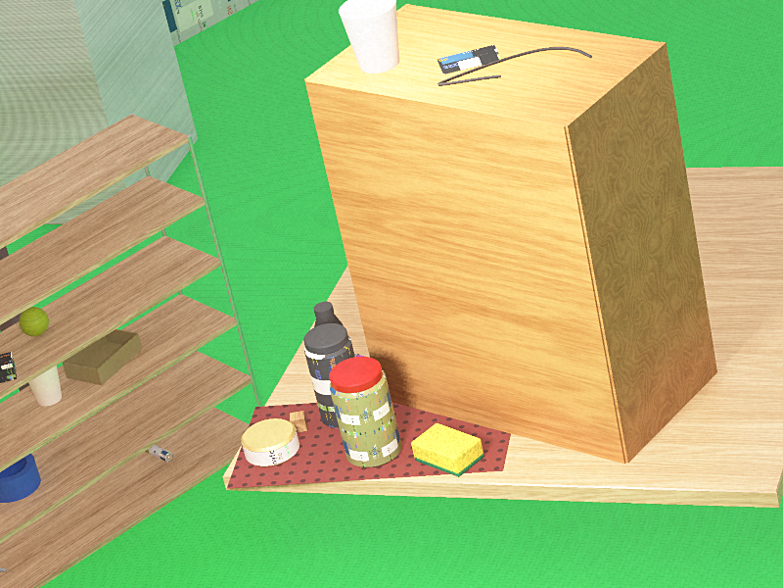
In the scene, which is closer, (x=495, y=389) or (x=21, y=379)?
(x=495, y=389)

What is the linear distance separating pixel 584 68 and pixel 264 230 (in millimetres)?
2528

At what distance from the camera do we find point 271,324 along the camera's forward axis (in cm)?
575.6

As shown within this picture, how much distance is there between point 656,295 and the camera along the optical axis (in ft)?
12.423

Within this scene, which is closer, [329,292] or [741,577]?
[741,577]

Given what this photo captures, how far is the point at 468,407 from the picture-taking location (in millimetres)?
3962

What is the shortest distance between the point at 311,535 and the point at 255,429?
107.6cm

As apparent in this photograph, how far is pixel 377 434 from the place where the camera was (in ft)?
12.773

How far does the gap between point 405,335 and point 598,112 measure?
0.556 meters

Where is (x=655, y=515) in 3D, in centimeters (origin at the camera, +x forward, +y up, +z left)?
(489.8, -41.2, -49.0)

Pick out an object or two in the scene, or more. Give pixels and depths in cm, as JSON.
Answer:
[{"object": "cube", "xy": [299, 420], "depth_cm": 403.7}, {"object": "card", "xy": [468, 59], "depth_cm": 375.9}]

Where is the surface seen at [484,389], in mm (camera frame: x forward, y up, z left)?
(3917, -142, -139)

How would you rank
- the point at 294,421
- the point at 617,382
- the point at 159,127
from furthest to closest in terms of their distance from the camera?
the point at 159,127 > the point at 294,421 > the point at 617,382

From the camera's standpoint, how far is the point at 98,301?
5115 mm

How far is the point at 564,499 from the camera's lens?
3.809m

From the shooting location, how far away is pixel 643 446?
383.6 centimetres

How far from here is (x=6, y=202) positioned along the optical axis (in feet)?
16.180

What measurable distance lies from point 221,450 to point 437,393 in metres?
1.431
